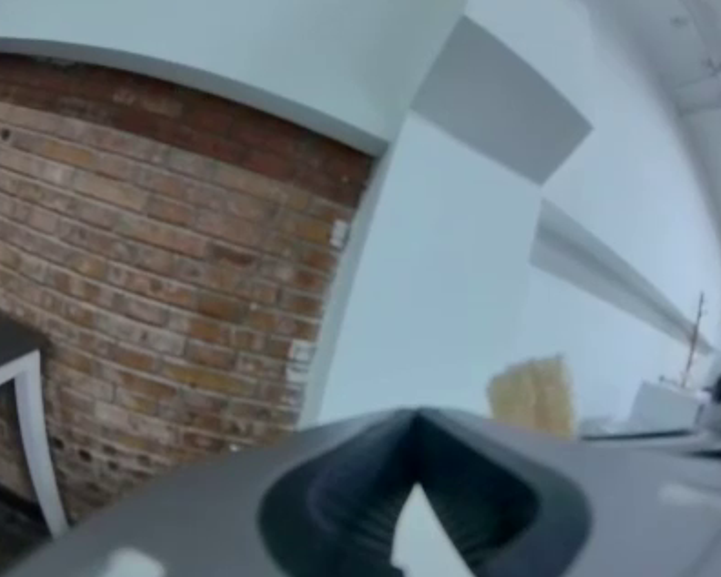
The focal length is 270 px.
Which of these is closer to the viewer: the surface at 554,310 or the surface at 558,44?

the surface at 558,44

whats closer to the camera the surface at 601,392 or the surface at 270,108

the surface at 270,108

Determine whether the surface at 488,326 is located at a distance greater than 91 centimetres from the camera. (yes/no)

no

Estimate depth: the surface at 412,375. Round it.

54 centimetres

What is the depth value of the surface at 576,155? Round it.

68 centimetres

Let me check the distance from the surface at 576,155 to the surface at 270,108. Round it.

93 centimetres

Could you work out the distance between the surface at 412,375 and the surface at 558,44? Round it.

84 centimetres

